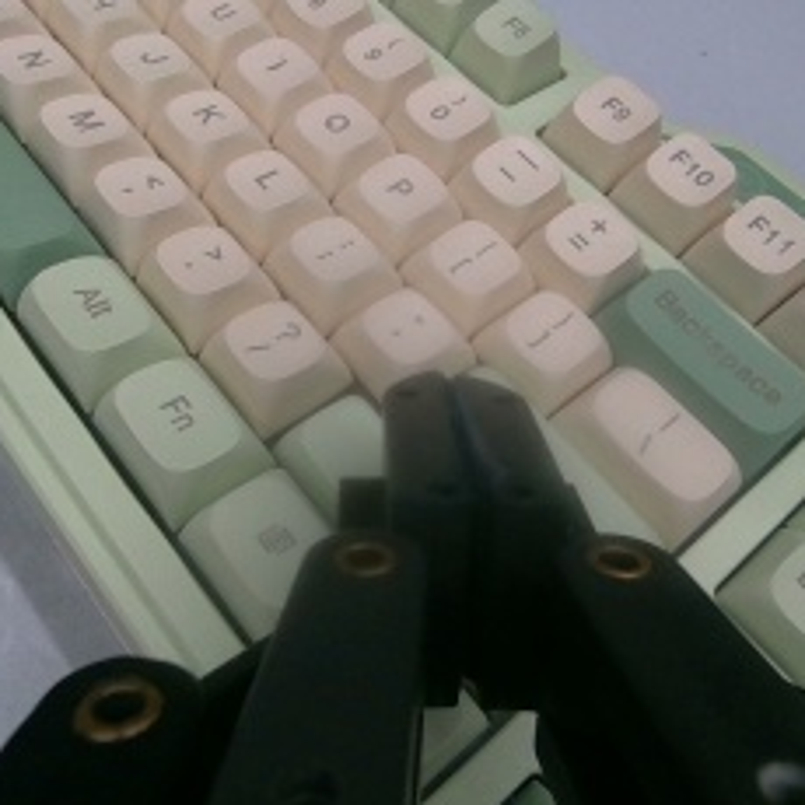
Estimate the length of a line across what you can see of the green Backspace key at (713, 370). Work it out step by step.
Real span ≈ 3.4 cm
Edge pixels: (631, 295), (788, 439)
Span in the image = √((788 - 631)² + (439 - 295)²) = 213 px
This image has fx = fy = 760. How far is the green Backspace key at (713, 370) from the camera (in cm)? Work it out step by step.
Depth = focal length × real span / span in the image = 760 × 3.4 / 213 = 12.1 cm
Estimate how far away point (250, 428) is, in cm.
11.2
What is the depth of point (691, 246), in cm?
14.1
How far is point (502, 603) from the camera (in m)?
0.078
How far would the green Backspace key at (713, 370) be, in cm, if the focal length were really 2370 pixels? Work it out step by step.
Depth = focal length × real span / span in the image = 2370 × 3.4 / 213 = 37.8 cm
